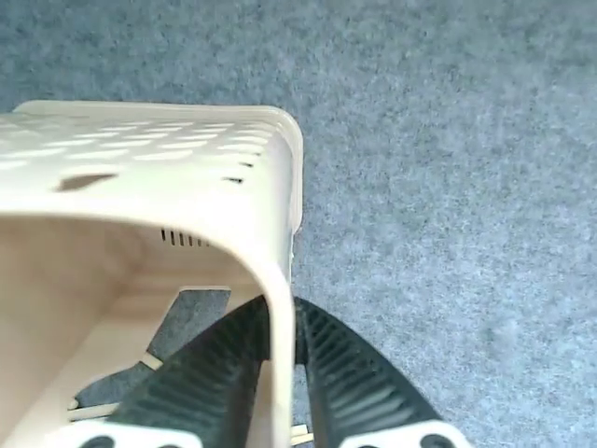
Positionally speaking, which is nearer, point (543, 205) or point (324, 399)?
point (324, 399)

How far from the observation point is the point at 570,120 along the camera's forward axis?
223 millimetres

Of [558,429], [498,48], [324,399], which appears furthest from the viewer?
[558,429]

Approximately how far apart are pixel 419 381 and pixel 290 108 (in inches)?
6.57

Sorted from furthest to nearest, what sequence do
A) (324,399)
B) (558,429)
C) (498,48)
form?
(558,429), (498,48), (324,399)

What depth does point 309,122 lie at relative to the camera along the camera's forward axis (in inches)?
8.78

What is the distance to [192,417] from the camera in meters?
0.08

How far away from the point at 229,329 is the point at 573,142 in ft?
0.69

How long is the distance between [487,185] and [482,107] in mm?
41

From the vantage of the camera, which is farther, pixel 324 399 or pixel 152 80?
pixel 152 80

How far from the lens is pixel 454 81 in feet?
0.72

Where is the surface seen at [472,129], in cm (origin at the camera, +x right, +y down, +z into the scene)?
(8.6, -5.0, 22.3)

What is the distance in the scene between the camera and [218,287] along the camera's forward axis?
0.22 metres

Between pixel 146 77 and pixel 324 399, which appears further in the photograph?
pixel 146 77

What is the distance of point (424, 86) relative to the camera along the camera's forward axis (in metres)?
0.22

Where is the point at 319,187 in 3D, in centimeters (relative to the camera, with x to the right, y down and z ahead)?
(0.5, -2.0, 22.7)

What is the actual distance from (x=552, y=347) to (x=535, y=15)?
179mm

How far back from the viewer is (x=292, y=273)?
0.23 m

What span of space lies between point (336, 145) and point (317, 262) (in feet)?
0.21

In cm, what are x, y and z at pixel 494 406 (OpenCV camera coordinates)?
(10.5, 10.3, 23.9)

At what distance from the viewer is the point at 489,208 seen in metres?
0.23

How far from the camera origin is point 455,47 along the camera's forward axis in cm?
21.9
